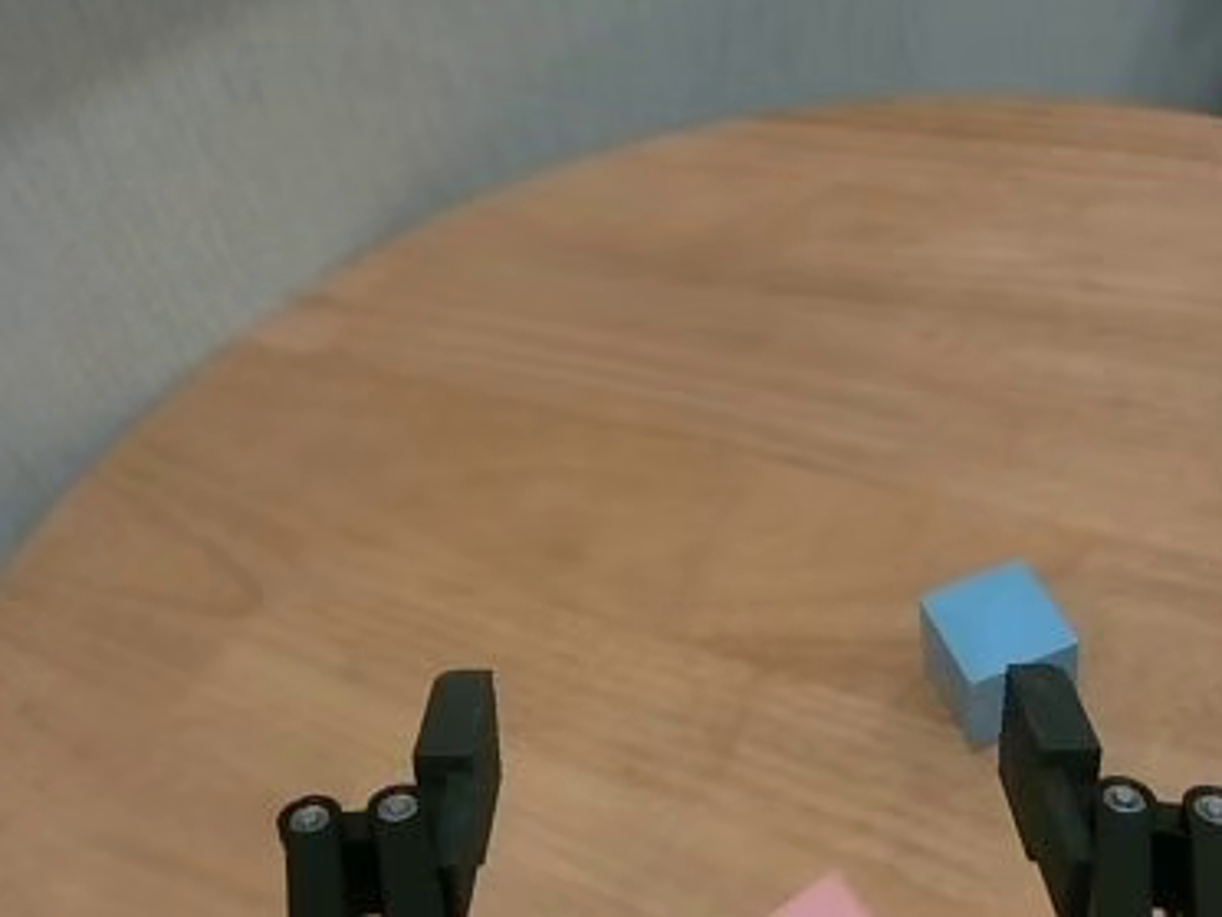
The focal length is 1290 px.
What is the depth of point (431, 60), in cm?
56.3
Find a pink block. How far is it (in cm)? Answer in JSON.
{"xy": [826, 912], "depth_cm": 27.7}
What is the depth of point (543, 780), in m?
0.350
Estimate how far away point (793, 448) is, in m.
0.426
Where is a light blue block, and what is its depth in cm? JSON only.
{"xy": [993, 619], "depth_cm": 32.7}
